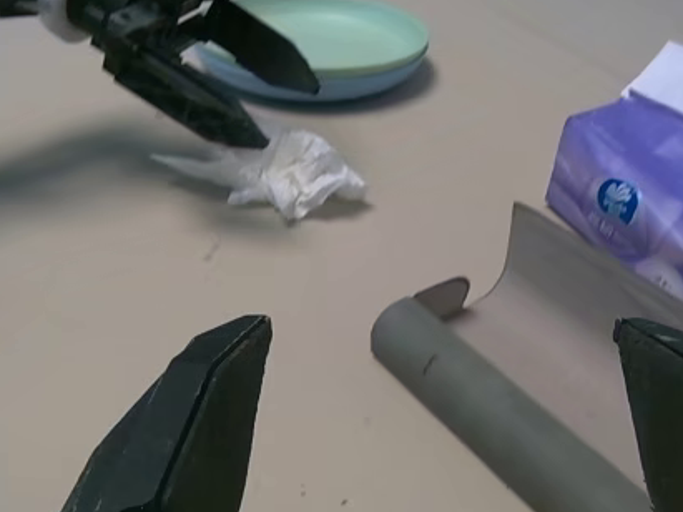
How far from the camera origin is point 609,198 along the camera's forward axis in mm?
326

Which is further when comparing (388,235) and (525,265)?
(388,235)

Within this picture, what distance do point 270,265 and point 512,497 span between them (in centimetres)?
16.2

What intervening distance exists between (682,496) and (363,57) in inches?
18.84

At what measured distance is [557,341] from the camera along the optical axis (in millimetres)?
284

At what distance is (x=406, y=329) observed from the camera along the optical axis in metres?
0.264

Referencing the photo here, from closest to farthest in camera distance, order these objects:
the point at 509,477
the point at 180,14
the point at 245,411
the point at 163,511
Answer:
the point at 163,511 < the point at 245,411 < the point at 509,477 < the point at 180,14

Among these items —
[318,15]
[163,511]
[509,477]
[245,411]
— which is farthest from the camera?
[318,15]

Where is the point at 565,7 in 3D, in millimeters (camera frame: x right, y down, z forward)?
(246, -272, 710)

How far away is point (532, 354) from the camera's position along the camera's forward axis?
0.919ft

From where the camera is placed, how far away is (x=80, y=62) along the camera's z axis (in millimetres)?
516

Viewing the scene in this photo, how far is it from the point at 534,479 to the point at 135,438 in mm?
173

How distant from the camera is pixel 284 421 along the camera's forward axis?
0.823 feet

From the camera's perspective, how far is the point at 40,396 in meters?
0.255

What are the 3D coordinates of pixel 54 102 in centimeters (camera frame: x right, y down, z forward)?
(-19.6, -10.5, 46.0)

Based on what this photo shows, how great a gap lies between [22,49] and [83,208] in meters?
0.250

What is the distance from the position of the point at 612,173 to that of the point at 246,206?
0.195m

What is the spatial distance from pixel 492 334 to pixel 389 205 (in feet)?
0.381

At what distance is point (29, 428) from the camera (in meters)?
0.244

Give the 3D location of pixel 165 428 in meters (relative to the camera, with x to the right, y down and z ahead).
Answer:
(-0.023, 0.023, 0.087)

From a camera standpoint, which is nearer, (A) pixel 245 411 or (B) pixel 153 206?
(A) pixel 245 411

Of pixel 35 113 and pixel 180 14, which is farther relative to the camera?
pixel 35 113

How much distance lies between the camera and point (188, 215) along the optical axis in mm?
360
